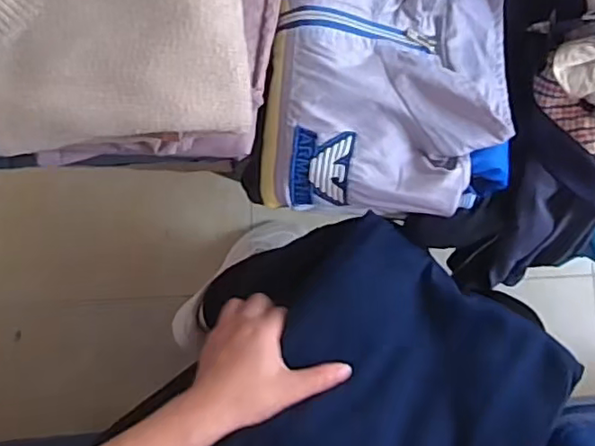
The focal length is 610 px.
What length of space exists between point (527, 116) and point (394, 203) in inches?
7.49

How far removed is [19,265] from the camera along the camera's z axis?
41.06 inches

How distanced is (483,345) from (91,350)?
0.735 m

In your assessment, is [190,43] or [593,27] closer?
[190,43]

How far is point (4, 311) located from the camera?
1023mm

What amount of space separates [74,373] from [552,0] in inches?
35.22

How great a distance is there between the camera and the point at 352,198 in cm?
47.6

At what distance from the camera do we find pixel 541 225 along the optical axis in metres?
0.580

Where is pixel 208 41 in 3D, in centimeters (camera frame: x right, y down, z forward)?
(-5.7, -11.9, 40.5)

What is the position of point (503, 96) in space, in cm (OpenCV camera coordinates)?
(18.1, -11.0, 52.1)

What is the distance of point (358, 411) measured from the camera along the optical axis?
50.1cm

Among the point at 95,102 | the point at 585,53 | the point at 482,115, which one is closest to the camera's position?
the point at 95,102

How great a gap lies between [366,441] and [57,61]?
360mm

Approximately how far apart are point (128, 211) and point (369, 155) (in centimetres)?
69.6

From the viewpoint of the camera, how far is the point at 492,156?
498mm

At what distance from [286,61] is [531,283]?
73.5 cm

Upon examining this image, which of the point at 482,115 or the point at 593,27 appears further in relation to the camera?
the point at 593,27

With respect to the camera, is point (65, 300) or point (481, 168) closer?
point (481, 168)

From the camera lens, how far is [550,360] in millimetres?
509

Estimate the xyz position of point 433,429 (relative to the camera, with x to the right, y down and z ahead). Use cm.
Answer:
(11.4, 17.1, 49.9)

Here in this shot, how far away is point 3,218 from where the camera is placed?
3.456 feet

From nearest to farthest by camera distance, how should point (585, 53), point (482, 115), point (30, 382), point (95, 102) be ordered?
point (95, 102) < point (482, 115) < point (585, 53) < point (30, 382)

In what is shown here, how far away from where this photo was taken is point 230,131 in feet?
1.391
